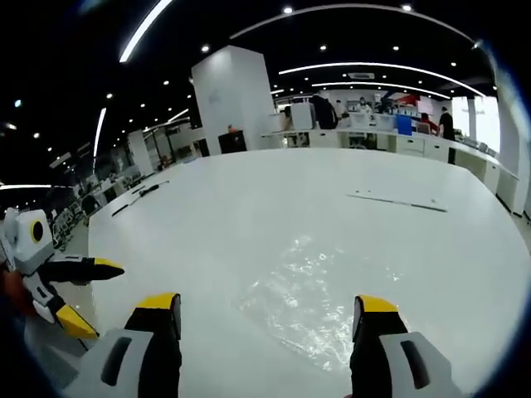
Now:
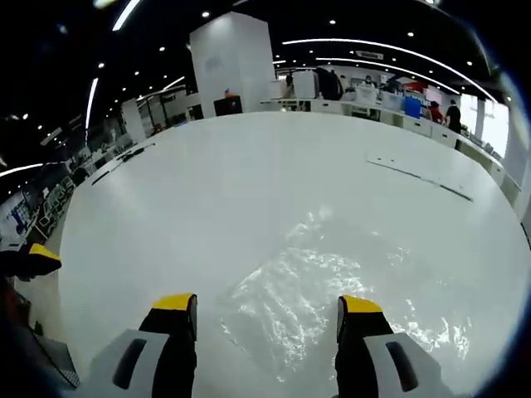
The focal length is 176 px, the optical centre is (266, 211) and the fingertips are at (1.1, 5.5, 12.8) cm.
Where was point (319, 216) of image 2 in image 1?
[307, 241]
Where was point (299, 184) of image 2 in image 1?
[293, 217]
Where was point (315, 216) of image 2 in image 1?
[304, 240]
